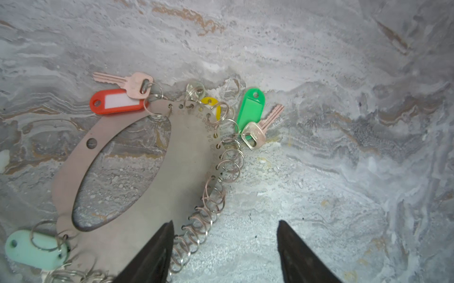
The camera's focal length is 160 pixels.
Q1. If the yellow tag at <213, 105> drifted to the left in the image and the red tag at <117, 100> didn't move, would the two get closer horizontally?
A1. yes

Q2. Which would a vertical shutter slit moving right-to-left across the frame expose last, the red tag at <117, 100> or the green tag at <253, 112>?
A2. the red tag

